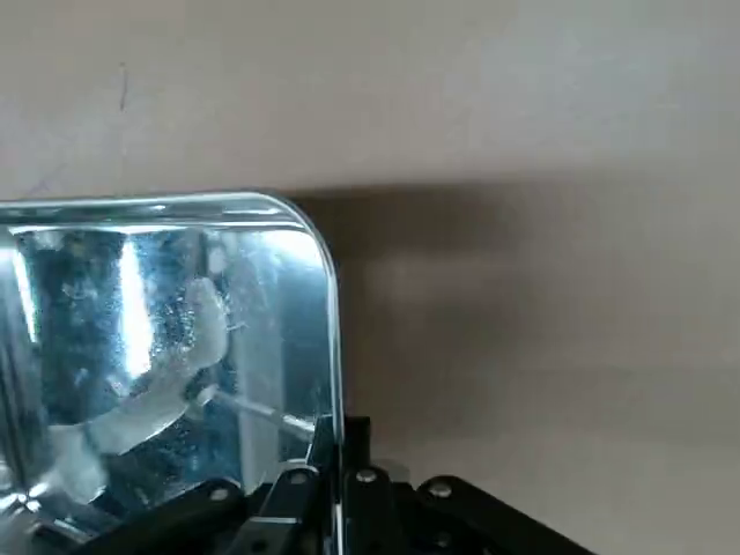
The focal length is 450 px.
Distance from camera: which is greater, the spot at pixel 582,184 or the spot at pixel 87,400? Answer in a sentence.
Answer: The farther one is the spot at pixel 87,400.
